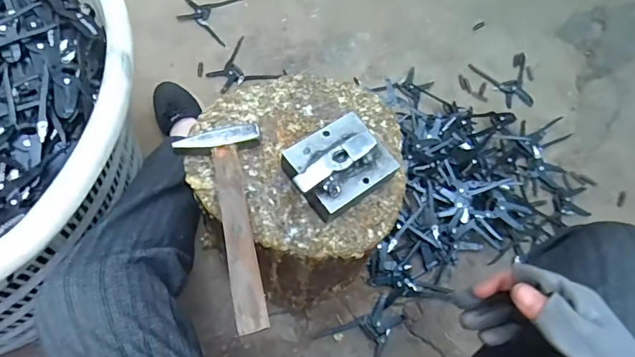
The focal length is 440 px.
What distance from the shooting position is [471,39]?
3.159ft

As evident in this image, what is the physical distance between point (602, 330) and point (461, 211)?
0.481 meters

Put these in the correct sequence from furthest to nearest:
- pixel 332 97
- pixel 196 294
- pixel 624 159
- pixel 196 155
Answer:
pixel 624 159, pixel 196 294, pixel 332 97, pixel 196 155

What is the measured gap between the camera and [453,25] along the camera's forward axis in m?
0.980

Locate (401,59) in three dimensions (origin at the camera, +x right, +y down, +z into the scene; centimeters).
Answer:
(18.0, -25.5, 94.6)

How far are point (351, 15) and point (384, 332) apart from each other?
68.7 cm

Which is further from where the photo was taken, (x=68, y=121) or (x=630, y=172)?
(x=630, y=172)

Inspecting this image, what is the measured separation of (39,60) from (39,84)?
0.153 ft

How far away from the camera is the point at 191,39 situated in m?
0.960

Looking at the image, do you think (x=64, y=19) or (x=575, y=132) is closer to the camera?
(x=64, y=19)

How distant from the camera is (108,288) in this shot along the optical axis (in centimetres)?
39.7

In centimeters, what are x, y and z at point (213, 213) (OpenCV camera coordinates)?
(-10.7, 3.6, 45.7)

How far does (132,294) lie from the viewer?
0.407m

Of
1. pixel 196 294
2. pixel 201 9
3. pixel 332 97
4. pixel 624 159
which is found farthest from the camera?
pixel 201 9

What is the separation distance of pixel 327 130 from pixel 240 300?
192mm

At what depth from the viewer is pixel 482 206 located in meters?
0.786

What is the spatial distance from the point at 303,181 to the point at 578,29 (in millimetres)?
937

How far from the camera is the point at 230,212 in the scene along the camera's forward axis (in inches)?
17.01

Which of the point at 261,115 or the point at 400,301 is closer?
the point at 261,115

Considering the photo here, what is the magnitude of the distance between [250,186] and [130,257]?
135 millimetres

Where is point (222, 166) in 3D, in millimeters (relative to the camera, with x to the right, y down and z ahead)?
(-97, -12, 451)

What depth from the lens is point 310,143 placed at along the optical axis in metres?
0.455

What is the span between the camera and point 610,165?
86.4 centimetres
